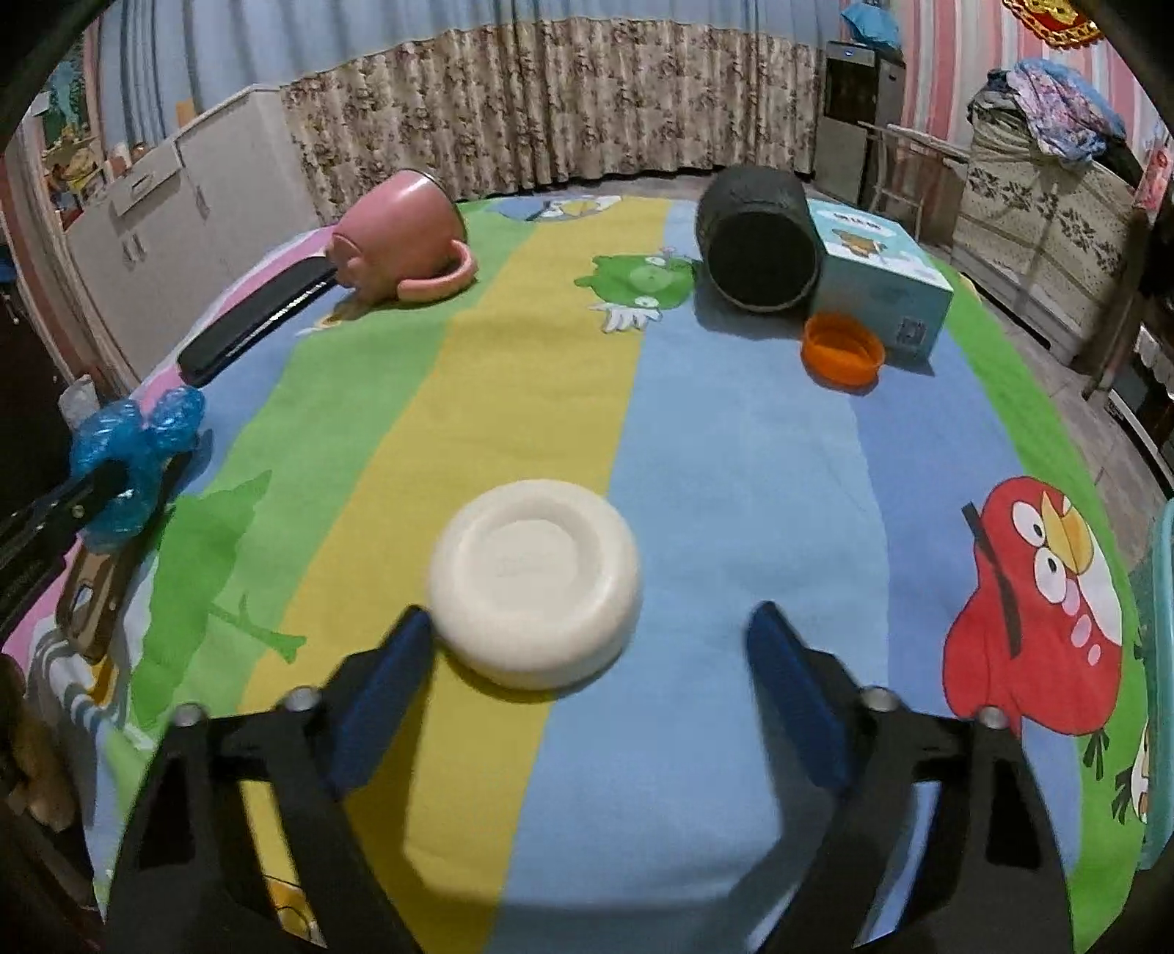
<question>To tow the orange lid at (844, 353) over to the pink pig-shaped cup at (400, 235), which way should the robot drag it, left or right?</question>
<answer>Left</answer>
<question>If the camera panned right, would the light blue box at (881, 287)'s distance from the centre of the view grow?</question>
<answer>No</answer>
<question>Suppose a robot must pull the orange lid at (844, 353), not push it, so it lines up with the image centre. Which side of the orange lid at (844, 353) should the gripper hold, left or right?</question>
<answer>Left</answer>
